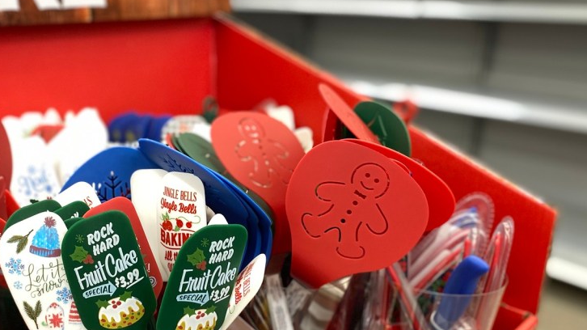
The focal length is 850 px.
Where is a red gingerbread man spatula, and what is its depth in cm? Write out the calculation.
Pixel: (351, 212)
Edge pixels: (293, 258), (405, 169)
Size in the image = √((405 - 293)² + (258 - 169)²) = 143 px
True size ≈ 10.4 cm
Depth = focal length · true size / size in the image = 850 · 10.4 / 143 = 61.8 cm
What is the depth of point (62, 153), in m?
0.791
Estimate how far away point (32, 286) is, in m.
0.540
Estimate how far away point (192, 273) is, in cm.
52.3
